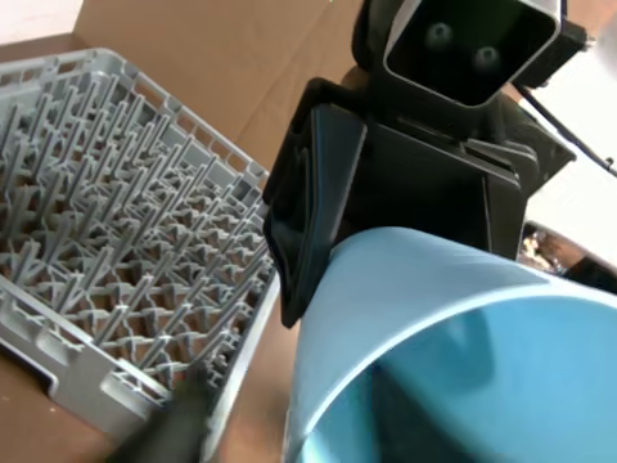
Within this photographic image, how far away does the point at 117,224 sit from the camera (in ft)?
1.904

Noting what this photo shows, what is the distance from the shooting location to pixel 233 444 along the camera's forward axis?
1.612 ft

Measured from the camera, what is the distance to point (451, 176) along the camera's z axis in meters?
0.172

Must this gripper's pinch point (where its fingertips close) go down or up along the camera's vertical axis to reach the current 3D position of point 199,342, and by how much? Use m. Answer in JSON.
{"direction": "down", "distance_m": 0.110}

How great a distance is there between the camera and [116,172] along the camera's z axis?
2.115 ft

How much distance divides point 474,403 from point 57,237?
0.524m

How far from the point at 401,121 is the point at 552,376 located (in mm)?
106

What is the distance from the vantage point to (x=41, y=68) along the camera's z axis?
0.588 metres

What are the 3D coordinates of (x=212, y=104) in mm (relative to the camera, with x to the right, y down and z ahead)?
(-209, -276, 902)

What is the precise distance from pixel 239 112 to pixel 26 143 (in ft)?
1.446

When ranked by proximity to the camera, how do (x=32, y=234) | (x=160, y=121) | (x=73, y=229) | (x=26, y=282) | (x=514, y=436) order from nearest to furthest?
1. (x=514, y=436)
2. (x=26, y=282)
3. (x=32, y=234)
4. (x=73, y=229)
5. (x=160, y=121)

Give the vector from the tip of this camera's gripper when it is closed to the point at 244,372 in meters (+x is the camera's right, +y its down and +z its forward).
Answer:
(-0.083, 0.159, 0.474)

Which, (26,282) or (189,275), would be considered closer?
(26,282)

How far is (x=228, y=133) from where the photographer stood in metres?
0.931

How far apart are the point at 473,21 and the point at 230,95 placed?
81.7cm

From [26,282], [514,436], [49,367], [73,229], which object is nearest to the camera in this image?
[514,436]

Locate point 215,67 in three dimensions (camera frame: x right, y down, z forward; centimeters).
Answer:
(-19.4, -34.0, 85.9)

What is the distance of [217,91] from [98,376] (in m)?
0.669

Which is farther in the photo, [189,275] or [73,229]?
[189,275]

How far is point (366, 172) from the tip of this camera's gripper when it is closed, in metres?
0.103

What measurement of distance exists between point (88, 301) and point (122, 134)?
0.345 m

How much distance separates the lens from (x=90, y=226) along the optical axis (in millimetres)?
547

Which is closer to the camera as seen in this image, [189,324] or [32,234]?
[32,234]

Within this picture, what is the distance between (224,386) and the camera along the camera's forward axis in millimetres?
506

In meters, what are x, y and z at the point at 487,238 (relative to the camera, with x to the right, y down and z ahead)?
(0.067, 0.003, 0.158)

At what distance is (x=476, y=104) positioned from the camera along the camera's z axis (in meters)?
0.157

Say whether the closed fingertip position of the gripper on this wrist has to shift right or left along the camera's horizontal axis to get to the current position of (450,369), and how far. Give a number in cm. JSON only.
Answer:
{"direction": "right", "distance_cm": 4.6}
